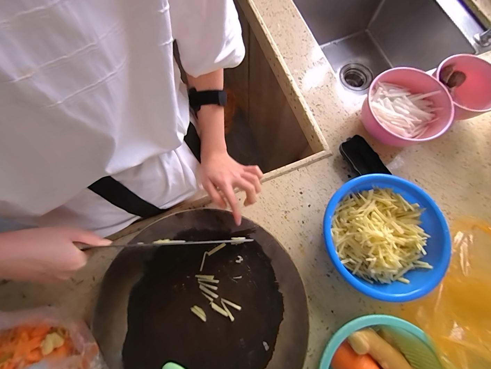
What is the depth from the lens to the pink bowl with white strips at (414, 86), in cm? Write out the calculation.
Opposite edges: (361, 109), (454, 109)
Physical size across the line of sight ≈ 18.5 cm
Size in the image = 454 - 361 = 93 px
Focal length ≈ 220 px
Distance = focal length · physical size / size in the image = 220 · 18.5 / 93 = 43.8 cm
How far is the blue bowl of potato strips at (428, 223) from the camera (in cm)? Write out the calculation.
Opposite edges: (322, 235), (450, 235)
Physical size across the line of sight ≈ 22.4 cm
Size in the image = 450 - 322 = 128 px
Distance = focal length · physical size / size in the image = 220 · 22.4 / 128 = 38.5 cm
